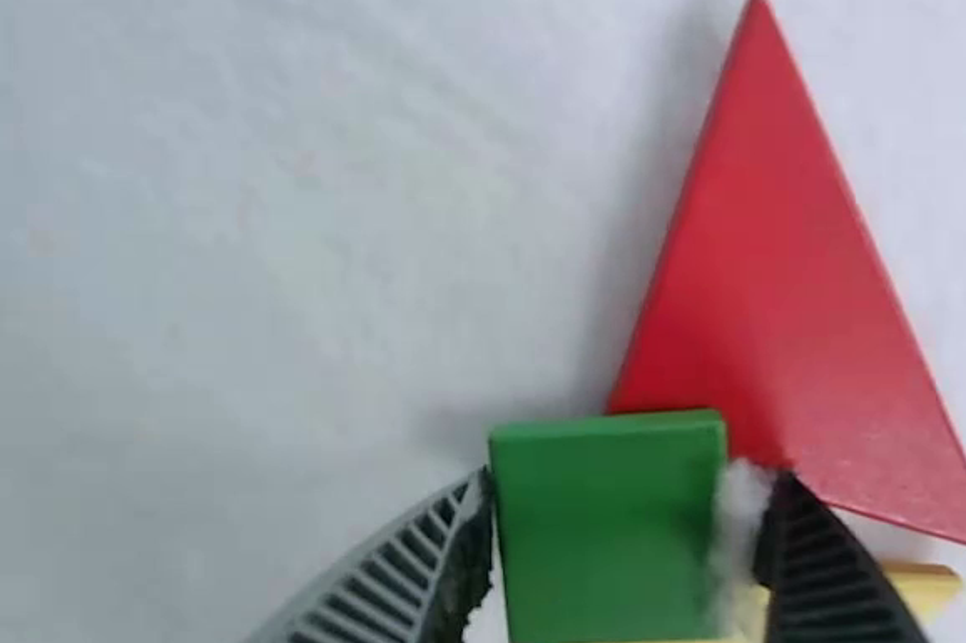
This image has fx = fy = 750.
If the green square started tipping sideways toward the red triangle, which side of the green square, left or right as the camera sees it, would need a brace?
Right

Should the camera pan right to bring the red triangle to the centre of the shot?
Yes

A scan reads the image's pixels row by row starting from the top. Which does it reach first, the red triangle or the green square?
The red triangle

